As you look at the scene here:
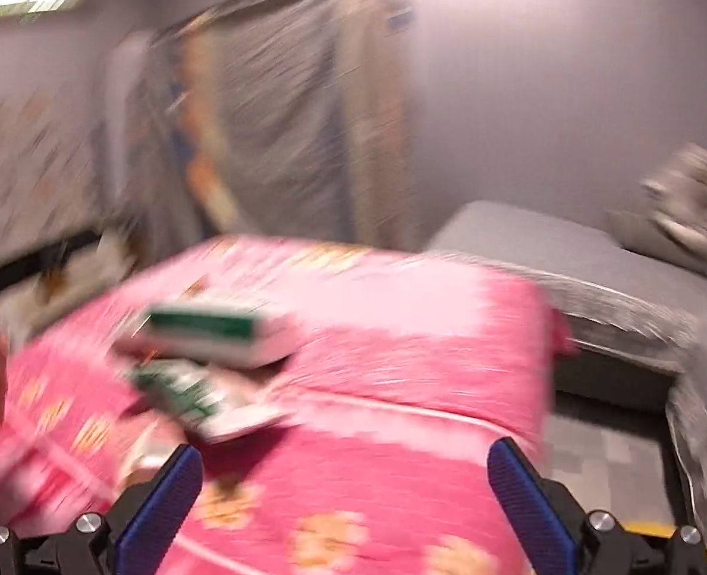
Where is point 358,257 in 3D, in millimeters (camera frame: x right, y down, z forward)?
(9, -56, 677)

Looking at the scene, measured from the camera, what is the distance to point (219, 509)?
0.697ft

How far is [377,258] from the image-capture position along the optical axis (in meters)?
0.672

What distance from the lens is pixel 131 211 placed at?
2.158m

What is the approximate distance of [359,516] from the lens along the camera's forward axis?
208mm

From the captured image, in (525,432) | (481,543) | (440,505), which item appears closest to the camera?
(481,543)

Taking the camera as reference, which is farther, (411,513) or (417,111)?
(417,111)

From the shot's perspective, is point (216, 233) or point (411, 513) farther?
point (216, 233)

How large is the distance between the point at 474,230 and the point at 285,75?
1.079 metres

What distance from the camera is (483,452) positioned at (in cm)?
25.9

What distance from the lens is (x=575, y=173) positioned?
1.587 meters

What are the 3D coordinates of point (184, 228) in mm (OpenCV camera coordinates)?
(-1008, -381, 2019)

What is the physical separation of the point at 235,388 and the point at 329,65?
4.892 feet

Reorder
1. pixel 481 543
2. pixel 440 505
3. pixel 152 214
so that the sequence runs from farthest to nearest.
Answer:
pixel 152 214, pixel 440 505, pixel 481 543

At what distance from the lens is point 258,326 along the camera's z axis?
334 mm

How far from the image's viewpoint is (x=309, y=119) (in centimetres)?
150.8

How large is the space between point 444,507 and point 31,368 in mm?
577

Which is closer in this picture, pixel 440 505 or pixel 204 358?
pixel 440 505

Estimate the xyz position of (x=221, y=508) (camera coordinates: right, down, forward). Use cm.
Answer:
(-9.5, 15.4, 21.3)

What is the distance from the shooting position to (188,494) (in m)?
0.085

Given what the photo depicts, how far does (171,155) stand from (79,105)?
3.534 ft

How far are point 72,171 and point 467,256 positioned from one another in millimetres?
2552

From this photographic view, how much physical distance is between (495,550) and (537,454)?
137mm
